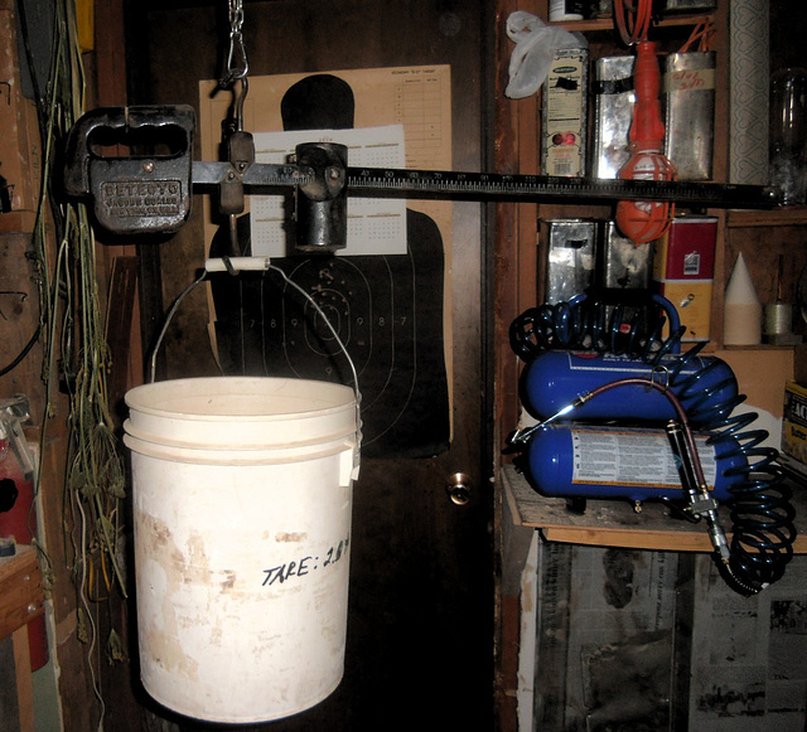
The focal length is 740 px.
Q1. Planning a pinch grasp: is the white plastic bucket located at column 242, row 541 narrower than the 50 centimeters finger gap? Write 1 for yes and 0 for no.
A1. 1

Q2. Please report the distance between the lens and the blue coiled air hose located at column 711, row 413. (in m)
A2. Roughly 1.139 meters

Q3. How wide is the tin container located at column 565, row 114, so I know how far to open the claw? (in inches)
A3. Roughly 2.9 inches

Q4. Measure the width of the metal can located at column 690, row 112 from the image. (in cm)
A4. Roughly 8.1 centimeters

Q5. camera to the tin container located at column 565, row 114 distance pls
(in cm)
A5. Roughly 125.7 centimeters

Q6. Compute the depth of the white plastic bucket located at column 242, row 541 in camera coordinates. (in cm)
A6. Roughly 89.5 centimeters

